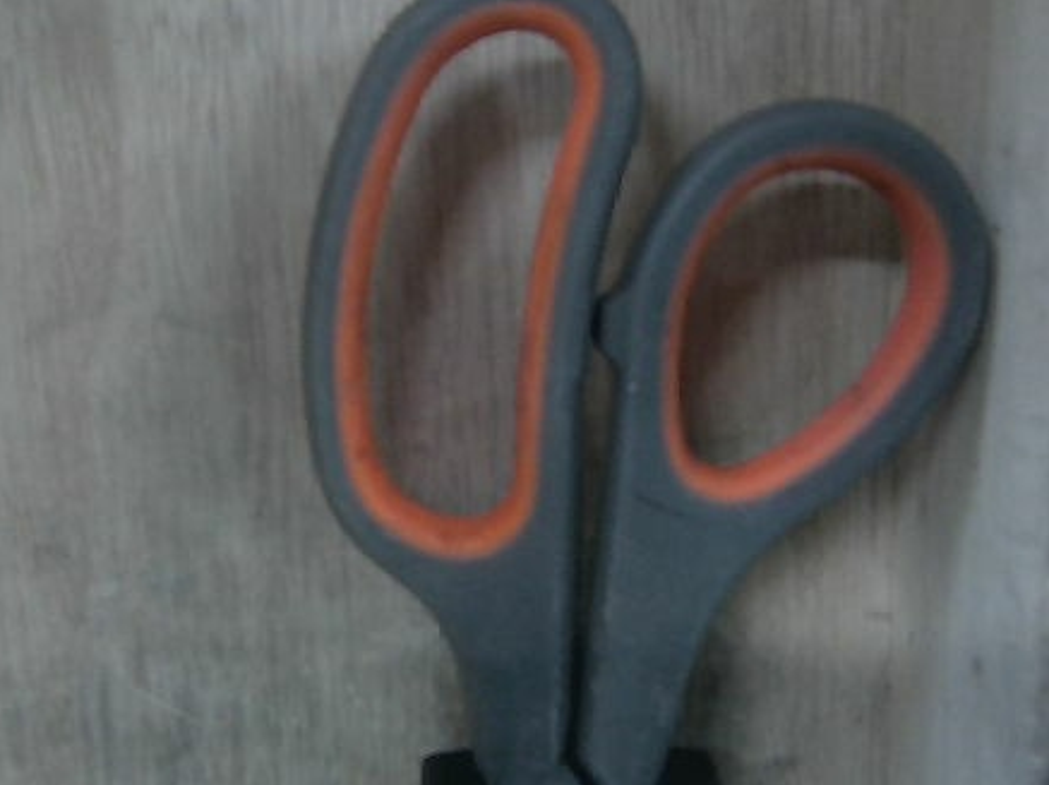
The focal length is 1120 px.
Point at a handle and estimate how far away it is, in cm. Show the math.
Location: (490, 574)
Edge pixels: (306, 357), (578, 389)
Span in the image = √((578 − 306)² + (389 − 357)²) = 274 px
True span ≈ 3.3 cm
Distance from the camera = focal length × true span ÷ span in the image = 1120 × 3.3 ÷ 274 = 13.5 cm
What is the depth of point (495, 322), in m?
0.15
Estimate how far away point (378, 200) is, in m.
0.13
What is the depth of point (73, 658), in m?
0.15
